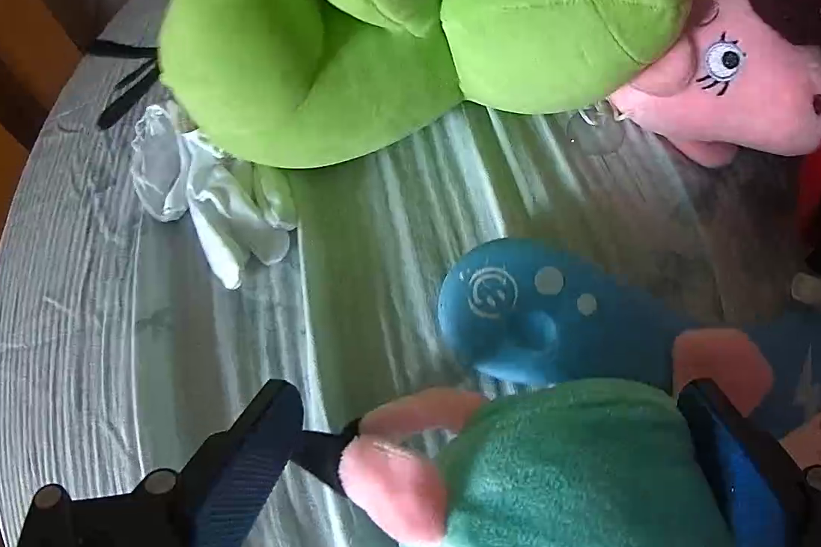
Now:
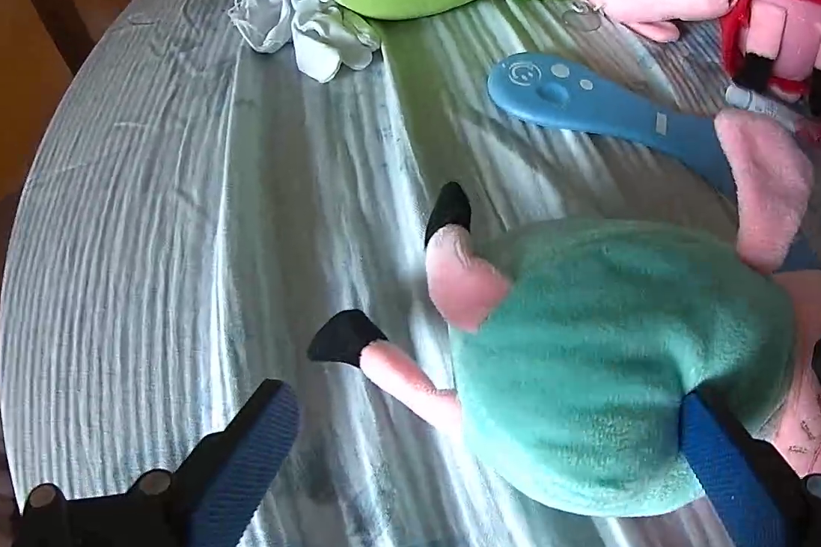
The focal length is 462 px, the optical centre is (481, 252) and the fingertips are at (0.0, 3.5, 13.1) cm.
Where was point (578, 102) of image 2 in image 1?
[572, 342]
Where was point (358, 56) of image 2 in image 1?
[269, 244]
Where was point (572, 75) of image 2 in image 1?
[567, 287]
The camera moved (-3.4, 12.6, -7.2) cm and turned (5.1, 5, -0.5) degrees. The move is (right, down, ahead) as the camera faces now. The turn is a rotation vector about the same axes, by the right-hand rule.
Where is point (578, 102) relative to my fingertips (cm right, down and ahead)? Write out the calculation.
Match in image 1: (572, 342)
Lens distortion: small
Without the rotation = (572, 342) rotated by (-5.1, -5, 0.5) degrees = (531, 385)
Shift in y = 385 - 102 = 283 px
Pixels from centre = 385 - 252 = 133 px
Depth = (focal length · move down - pixels from centre · move ahead) / shift = (462 · 12.6 - 133 · (-7.2)) / 283 = (5821.2 - (-957.6)) / 283 = 6778.8 / 283 = 24.0 cm
Right of the camera ≈ 5.3 cm
Down from the camera ≈ -8.2 cm
From the fingertips = (right, down, depth) - fingertips = (5.3, -8.2, 24.0) - (0.0, 3.5, 13.1) = (5.3, -11.7, 10.9) cm
Is that point where the fingertips would close? no
